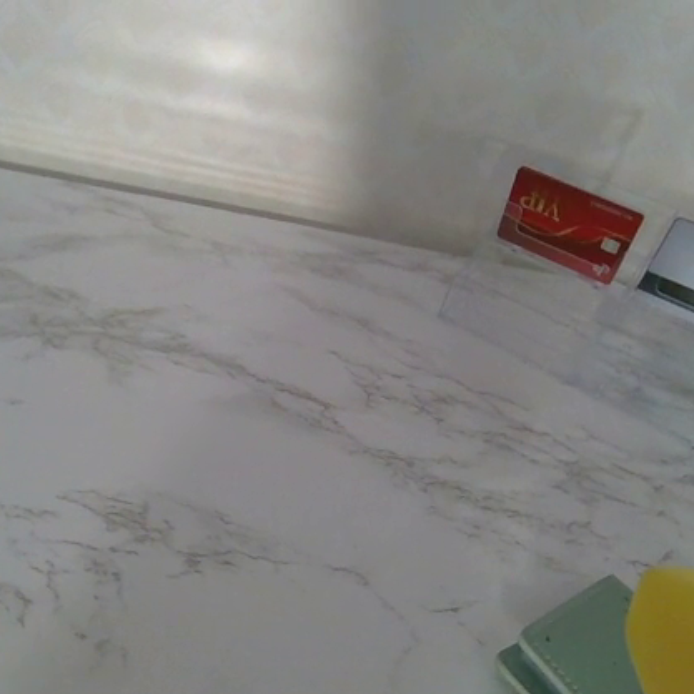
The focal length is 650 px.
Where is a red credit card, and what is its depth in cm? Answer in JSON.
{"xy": [561, 223], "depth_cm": 43.4}
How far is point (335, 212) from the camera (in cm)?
55.7
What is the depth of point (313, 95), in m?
0.501
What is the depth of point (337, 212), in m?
0.557
